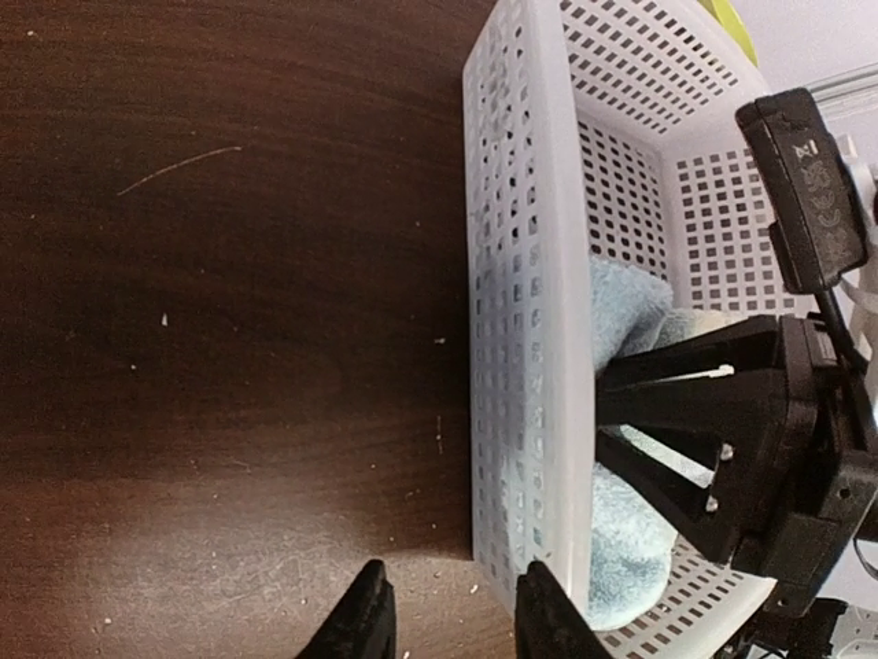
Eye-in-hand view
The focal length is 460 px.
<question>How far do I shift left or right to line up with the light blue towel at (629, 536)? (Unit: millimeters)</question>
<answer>Right by 76 mm</answer>
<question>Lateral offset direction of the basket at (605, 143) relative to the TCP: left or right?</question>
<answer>Right</answer>
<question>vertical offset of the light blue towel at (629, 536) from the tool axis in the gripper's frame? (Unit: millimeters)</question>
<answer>Down by 64 mm</answer>
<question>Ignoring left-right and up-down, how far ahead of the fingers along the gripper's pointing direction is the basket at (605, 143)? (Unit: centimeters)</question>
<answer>25.0 cm</answer>
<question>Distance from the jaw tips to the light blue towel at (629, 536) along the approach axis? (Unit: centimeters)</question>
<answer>6.7 cm</answer>
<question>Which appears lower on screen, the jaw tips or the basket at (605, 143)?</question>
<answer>The jaw tips</answer>
